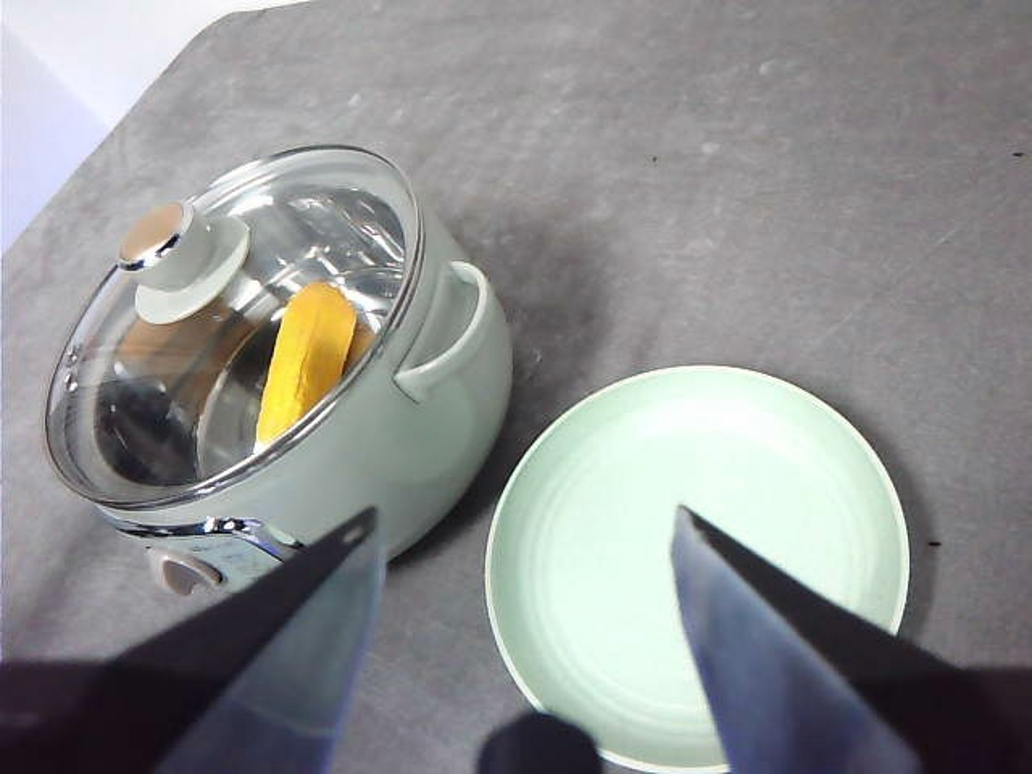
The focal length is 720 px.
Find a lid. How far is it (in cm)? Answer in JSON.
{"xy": [158, 374], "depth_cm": 47.2}
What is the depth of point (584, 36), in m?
0.663
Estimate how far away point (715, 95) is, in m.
0.551
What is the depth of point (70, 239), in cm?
84.8
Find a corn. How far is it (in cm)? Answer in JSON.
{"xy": [316, 329], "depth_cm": 44.8}
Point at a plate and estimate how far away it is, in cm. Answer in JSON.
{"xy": [736, 444], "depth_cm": 38.7}
